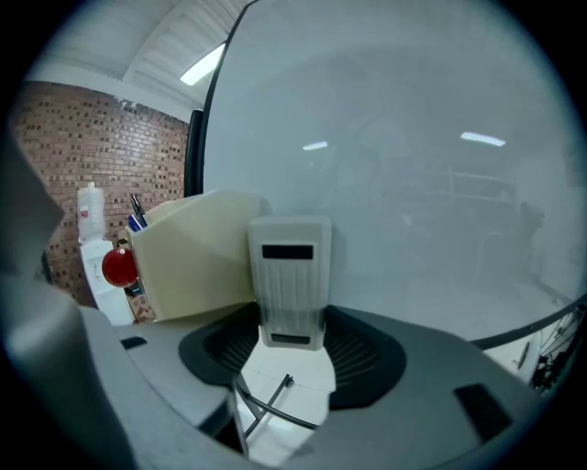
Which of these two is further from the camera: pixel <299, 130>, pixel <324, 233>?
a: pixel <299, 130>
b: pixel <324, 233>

a

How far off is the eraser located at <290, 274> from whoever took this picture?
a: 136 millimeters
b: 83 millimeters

b

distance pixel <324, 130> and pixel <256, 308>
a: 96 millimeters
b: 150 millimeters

b

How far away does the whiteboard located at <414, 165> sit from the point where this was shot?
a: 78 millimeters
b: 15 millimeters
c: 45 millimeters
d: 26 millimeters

a

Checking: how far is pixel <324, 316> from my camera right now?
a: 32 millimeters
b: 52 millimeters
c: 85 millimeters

c

